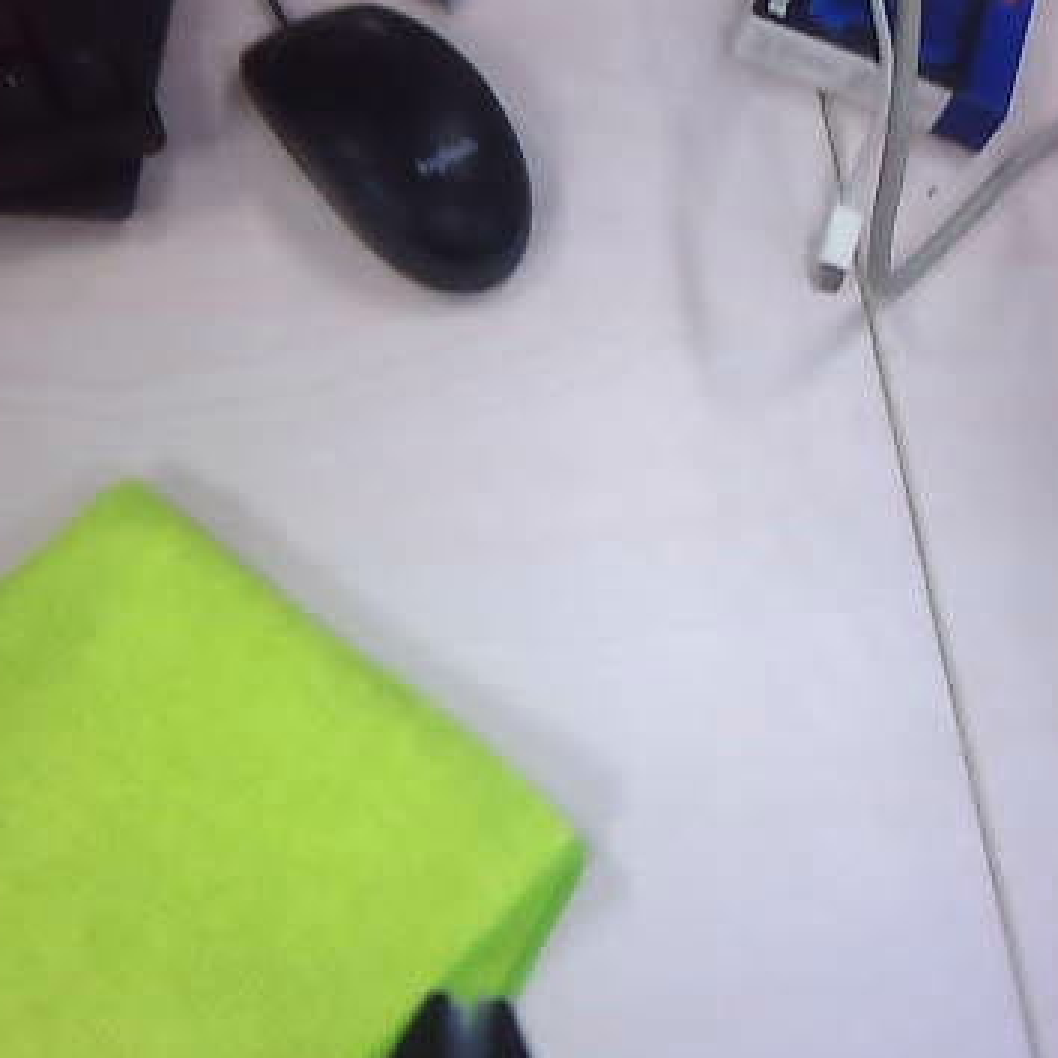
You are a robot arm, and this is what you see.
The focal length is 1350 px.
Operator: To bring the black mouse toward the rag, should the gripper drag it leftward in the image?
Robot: yes
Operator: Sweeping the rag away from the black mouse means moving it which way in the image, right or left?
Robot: left
